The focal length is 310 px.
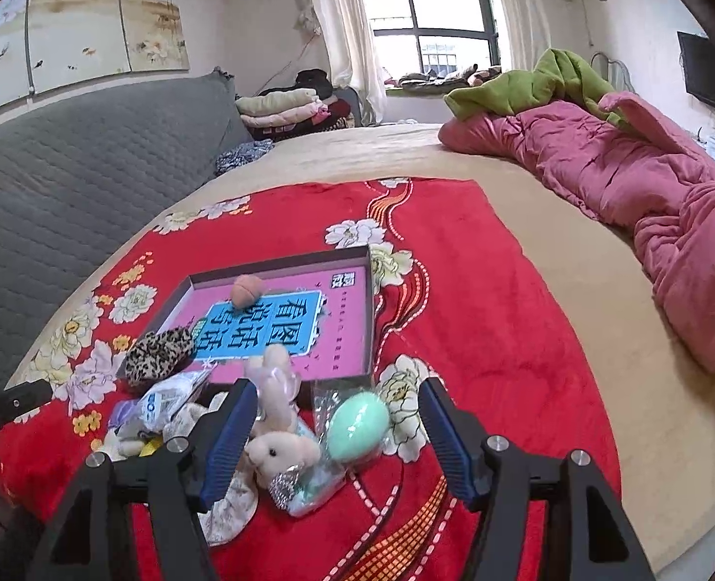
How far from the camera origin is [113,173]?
689mm

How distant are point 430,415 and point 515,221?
511 mm

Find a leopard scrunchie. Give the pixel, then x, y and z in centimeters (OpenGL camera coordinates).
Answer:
[160, 354], at (-21.4, -6.8, -27.6)

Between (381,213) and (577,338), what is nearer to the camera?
(577,338)

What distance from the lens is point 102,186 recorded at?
64.5cm

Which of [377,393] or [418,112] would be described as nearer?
[377,393]

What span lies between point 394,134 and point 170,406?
1431mm

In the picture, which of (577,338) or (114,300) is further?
(114,300)

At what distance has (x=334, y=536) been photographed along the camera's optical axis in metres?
0.159

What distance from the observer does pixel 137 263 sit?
0.546m

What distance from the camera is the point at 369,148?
3.654ft

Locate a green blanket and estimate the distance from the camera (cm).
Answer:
(541,79), 66.5 cm

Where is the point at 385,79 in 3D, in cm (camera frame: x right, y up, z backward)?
(31.0, 209.9, -248.3)

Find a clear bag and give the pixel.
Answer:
(359, 426)

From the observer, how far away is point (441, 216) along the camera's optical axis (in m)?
0.514

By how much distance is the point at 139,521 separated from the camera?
15.4cm

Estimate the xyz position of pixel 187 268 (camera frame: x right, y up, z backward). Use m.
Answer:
(-0.315, 0.044, -0.503)

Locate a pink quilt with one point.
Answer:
[631,205]

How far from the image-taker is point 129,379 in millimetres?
243

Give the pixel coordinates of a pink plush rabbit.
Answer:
(279,437)

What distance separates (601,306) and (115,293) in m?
0.815

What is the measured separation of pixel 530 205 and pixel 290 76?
8.447 ft

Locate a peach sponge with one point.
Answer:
(247, 291)
